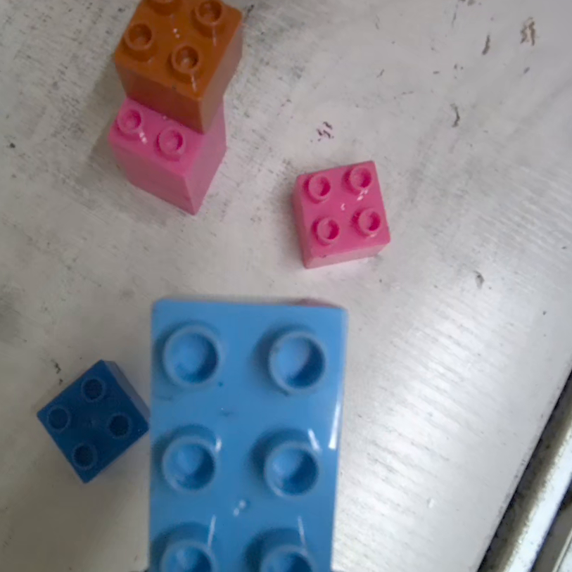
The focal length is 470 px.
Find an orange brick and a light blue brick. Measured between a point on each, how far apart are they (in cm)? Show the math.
Orange brick: pixel (176, 58), depth ≈ 14.4 cm
Light blue brick: pixel (246, 363), depth ≈ 8.1 cm
Difference in the image plane ≈ 8.6 cm
Depth difference = 14.4 - 8.1 = 6.3 cm
Distance = √(difference in the image plane² + depth difference²) = √(8.6² + 6.3²) = 10.7 cm
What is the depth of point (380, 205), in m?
0.181
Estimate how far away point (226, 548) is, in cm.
8.4
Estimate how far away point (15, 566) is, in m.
0.190
